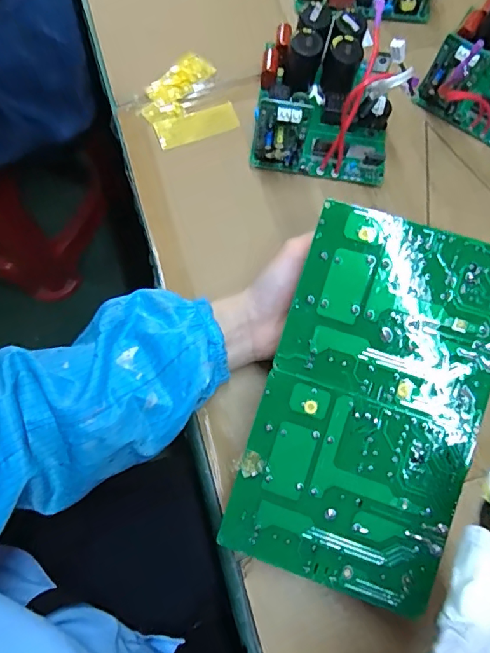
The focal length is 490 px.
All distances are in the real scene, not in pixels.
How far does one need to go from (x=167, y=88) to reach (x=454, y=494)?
414 millimetres

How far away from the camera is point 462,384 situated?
314 millimetres

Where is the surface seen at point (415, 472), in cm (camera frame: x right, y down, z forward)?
(11.0, 9.4, 31.3)

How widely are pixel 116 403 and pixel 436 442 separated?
214 millimetres

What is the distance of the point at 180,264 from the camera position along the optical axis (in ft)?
1.976

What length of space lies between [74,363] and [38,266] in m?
0.818

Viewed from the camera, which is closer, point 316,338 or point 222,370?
point 316,338

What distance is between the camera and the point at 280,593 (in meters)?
0.351

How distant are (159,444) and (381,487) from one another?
156 mm

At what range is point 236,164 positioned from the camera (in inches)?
20.48

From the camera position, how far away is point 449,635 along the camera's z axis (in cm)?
22.2

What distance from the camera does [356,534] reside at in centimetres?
31.6

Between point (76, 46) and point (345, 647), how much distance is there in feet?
2.241

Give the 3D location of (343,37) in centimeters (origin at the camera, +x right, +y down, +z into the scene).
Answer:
(8.6, -25.0, 42.5)

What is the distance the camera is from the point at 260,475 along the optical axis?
12.89 inches

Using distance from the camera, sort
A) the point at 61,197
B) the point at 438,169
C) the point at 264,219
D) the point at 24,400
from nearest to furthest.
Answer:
the point at 24,400 < the point at 438,169 < the point at 264,219 < the point at 61,197

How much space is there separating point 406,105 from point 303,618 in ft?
1.493

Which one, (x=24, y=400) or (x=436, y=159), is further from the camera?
(x=436, y=159)

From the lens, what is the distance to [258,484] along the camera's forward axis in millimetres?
326

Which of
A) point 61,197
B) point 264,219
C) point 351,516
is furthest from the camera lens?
point 61,197

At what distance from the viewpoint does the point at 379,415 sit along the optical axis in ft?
1.046

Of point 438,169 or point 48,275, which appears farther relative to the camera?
point 48,275

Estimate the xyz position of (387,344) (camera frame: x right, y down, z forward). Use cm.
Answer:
(9.5, 1.2, 32.2)
